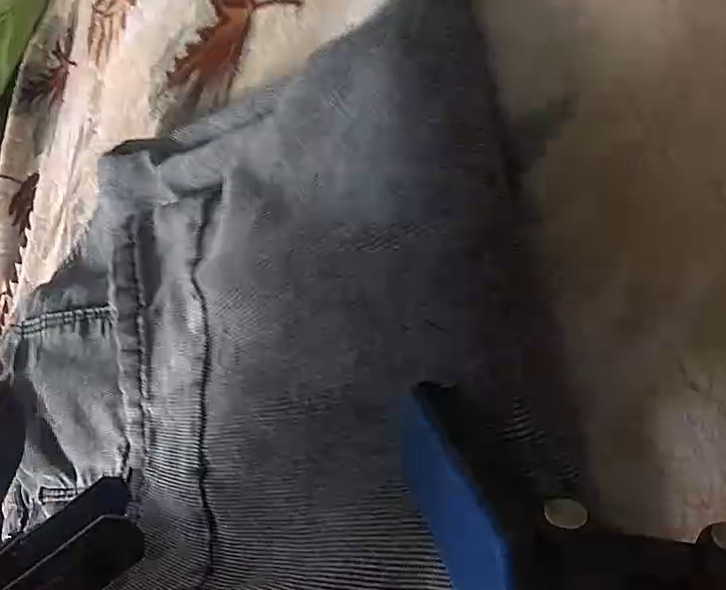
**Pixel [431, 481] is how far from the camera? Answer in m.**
around 0.104 m

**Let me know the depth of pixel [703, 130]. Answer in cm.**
around 10.2 cm

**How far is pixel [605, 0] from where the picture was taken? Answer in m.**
around 0.116 m

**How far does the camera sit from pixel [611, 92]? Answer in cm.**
around 11.8 cm

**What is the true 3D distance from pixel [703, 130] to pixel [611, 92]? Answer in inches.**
around 0.9 in

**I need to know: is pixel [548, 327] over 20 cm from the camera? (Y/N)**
N

